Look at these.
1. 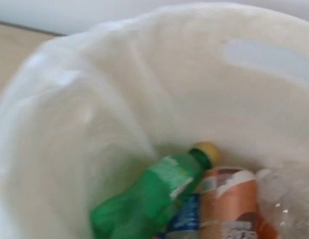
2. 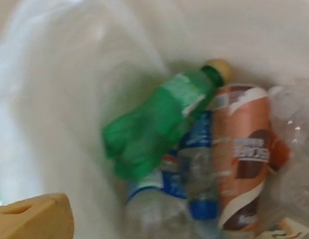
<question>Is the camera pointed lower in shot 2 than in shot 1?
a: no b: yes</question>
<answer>b</answer>
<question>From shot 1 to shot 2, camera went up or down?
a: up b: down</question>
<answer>b</answer>
